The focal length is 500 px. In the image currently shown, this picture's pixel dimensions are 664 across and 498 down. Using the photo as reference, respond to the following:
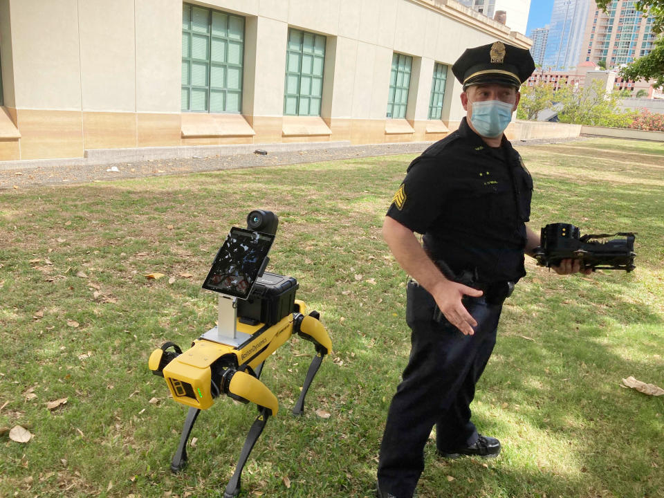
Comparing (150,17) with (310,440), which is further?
(150,17)

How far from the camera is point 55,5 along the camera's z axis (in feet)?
35.8

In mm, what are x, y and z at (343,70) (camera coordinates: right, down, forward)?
(444, -6957, 19547)

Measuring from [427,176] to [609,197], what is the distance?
40.7 feet

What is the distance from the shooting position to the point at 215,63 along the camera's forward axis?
15461 mm

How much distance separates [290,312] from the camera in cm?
288

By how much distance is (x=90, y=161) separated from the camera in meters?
12.1

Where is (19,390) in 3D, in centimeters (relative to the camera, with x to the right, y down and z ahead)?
(-207, 93, 332)

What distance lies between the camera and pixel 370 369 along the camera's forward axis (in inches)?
157

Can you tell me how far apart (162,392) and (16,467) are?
3.08ft

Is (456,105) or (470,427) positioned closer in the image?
(470,427)

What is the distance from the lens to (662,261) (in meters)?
7.59

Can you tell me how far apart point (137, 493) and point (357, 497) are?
1.15 m

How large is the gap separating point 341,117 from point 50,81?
11288 millimetres

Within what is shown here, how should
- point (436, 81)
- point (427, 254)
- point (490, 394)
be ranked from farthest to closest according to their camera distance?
point (436, 81)
point (490, 394)
point (427, 254)

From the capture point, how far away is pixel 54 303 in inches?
179

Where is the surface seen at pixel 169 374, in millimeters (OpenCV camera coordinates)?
(-716, 554, 2219)

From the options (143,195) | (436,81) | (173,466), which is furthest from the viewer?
(436,81)

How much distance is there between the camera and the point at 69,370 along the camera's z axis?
11.7ft

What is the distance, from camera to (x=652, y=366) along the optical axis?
4332 millimetres

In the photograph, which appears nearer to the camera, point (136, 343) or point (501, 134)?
point (501, 134)

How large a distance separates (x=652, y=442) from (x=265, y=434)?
2.55 metres

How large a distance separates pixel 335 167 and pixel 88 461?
12643mm
